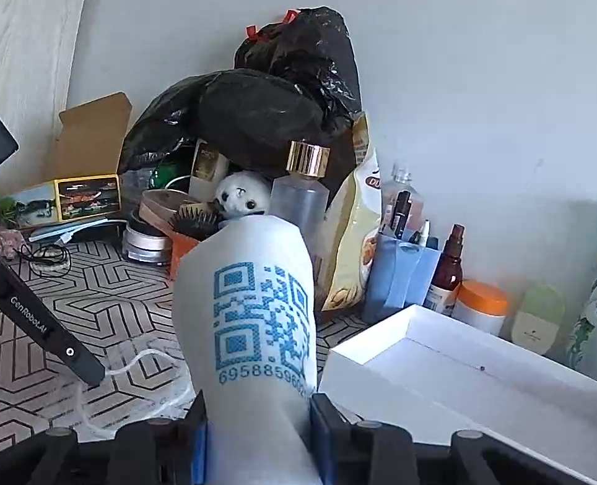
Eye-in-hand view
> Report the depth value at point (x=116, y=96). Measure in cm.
Point (x=116, y=96) sits about 62.6 centimetres away.
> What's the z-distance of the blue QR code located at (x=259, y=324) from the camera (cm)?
About 13.8 centimetres from the camera.
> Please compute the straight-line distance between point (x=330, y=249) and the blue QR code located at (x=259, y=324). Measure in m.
Close to 0.324 metres.
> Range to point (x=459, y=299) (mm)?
About 534 millimetres.
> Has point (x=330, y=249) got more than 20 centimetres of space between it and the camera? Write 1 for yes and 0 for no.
1
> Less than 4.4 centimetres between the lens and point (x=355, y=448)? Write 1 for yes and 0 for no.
0
